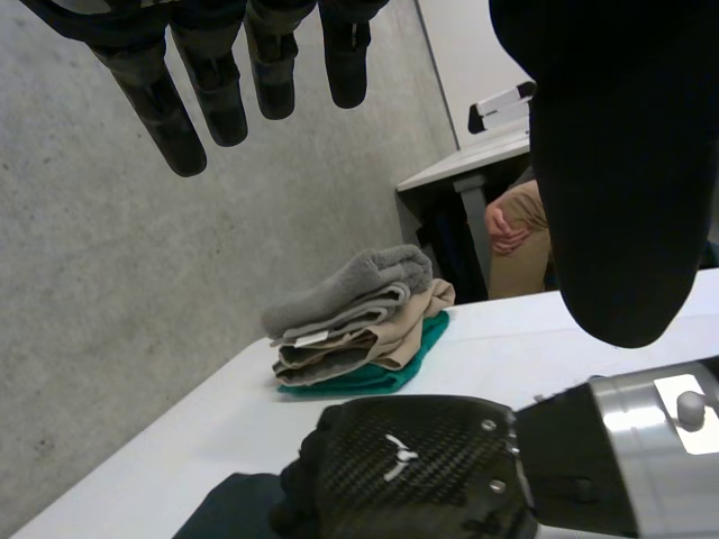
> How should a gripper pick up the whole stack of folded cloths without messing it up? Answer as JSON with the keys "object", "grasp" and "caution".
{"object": "stack of folded cloths", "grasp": "slide support under the bottom cloth and steady the stack from above", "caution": "lift slowly and keep it level so the layers don't slip or unfold"}
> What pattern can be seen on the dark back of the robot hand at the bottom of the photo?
It has a woven, carbon-fibre-like checked pattern.
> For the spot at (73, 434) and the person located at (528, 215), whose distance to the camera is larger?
person located at (528, 215)
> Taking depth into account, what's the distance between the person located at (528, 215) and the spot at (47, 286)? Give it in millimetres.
1118
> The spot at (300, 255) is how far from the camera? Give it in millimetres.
1164
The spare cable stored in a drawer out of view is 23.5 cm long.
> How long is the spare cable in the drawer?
The spare cable is 23.5 cm long.
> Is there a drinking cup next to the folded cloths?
No, there is no cup next to the folded cloths.
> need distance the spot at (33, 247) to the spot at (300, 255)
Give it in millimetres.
620
